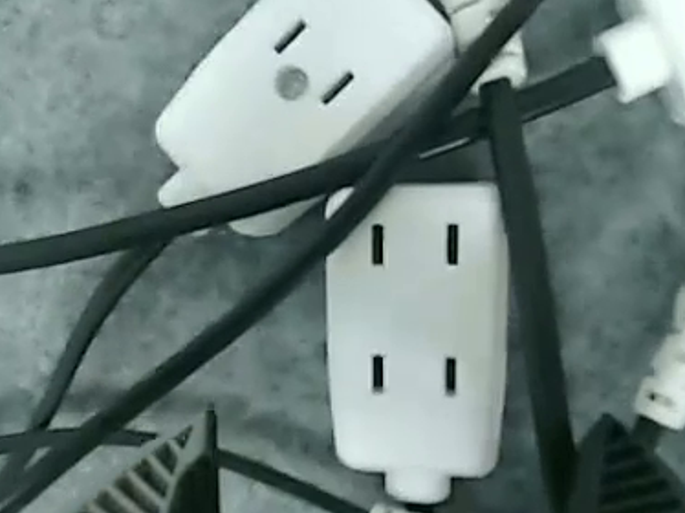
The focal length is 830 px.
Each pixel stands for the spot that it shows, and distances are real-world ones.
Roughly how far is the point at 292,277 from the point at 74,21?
0.250 ft

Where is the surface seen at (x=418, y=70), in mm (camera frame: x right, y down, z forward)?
(13, -31, 142)

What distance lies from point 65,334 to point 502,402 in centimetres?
9.2

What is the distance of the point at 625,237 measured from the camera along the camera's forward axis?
15.3 cm

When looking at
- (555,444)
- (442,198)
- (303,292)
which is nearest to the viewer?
(555,444)

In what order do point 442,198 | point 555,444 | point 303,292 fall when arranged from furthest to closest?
point 303,292, point 442,198, point 555,444

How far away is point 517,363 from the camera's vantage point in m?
0.156

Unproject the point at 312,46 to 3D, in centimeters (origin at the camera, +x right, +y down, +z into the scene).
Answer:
(-0.5, -3.6, 14.3)

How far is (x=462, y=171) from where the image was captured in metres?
0.158

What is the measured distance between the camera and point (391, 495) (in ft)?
0.526

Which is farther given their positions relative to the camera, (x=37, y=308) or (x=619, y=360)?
(x=37, y=308)

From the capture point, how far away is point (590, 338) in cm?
15.4

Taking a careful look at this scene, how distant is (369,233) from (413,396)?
2.9cm

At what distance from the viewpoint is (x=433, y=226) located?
5.53 inches

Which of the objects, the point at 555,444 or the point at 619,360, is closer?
the point at 555,444

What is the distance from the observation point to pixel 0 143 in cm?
17.6

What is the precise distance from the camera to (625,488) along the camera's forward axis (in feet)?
0.342

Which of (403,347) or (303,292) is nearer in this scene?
(403,347)

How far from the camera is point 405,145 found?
0.448 ft

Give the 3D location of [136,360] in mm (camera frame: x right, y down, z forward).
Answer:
(-43, 22, 170)

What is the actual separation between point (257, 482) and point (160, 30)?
3.71 inches

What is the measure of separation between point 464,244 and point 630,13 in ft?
0.152

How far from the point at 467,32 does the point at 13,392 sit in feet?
0.391
